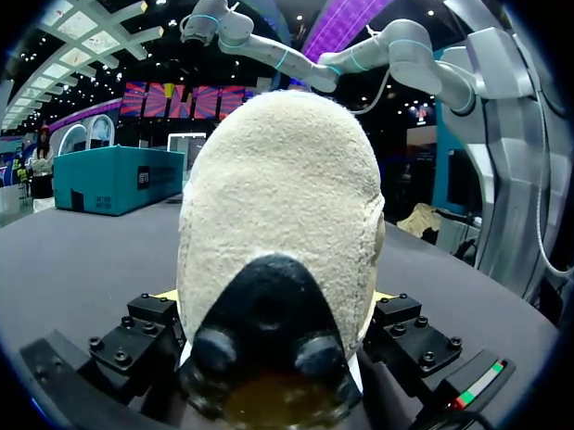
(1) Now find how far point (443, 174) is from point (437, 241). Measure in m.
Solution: 1.116
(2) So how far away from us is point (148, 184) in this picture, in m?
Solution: 0.394
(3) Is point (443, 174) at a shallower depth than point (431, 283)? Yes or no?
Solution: no
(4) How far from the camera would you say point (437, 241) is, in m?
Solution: 0.944
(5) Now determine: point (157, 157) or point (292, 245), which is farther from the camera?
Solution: point (157, 157)
